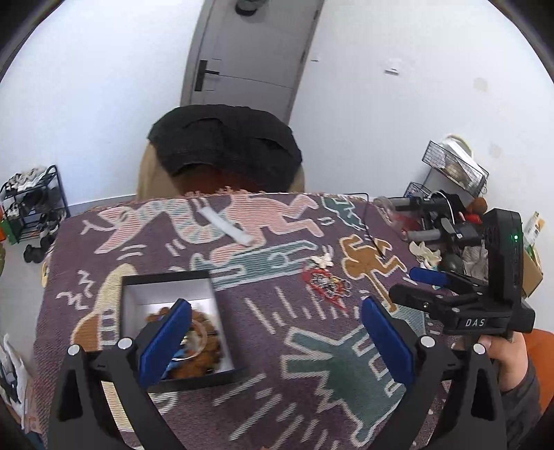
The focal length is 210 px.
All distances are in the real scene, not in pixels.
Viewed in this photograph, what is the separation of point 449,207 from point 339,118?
0.95 m

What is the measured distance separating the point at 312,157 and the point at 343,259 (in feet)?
4.05

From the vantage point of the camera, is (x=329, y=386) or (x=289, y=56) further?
(x=289, y=56)

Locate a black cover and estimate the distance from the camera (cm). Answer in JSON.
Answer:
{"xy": [225, 145], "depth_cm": 55.0}

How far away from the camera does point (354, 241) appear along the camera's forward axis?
44.4cm

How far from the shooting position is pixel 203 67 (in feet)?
3.40

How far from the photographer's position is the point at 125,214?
31.2cm

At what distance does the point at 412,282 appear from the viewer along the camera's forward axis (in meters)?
0.38

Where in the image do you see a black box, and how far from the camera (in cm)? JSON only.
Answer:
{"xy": [131, 282], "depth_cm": 19.0}

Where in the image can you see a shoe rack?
(30, 204)

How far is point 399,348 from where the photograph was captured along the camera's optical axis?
68 millimetres

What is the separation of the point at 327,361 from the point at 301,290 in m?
0.11

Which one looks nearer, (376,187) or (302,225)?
(302,225)

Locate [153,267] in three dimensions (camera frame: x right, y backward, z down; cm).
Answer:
(-18.0, -27.1, 4.4)

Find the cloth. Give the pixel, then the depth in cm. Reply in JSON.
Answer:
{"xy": [277, 347], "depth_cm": 23.3}

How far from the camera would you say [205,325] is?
0.20 meters

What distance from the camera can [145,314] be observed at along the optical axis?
21.2 cm

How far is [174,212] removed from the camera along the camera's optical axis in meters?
0.36

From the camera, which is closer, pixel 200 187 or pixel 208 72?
pixel 200 187

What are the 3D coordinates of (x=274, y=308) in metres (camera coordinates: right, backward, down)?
(-0.004, -0.276, 0.096)

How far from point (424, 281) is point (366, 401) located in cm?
17.1

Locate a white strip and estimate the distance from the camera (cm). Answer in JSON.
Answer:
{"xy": [228, 225], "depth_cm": 37.1}
